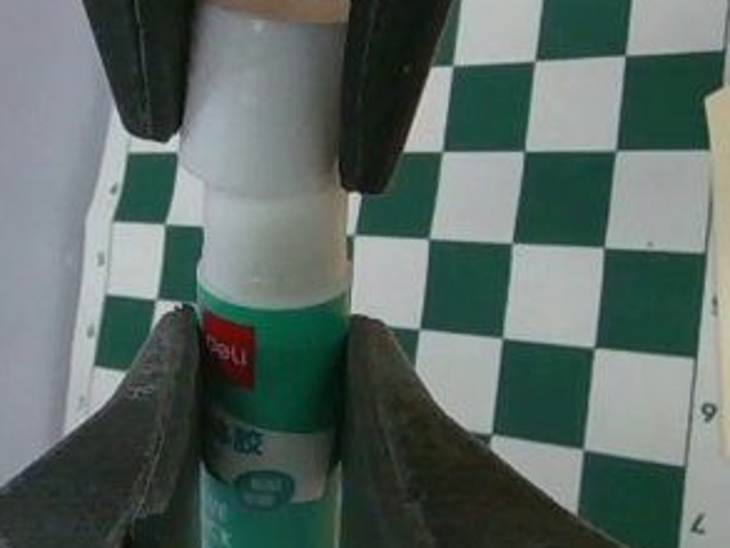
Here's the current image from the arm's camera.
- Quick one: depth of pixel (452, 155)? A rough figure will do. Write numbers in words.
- four hundred forty-seven millimetres
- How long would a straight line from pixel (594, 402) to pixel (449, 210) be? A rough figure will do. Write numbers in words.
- ninety-seven millimetres
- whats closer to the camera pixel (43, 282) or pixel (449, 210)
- pixel (449, 210)
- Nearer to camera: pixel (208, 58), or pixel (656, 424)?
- pixel (208, 58)
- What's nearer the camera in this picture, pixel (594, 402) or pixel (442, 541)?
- pixel (442, 541)
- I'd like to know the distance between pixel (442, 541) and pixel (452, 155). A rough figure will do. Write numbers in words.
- three hundred seventy-five millimetres
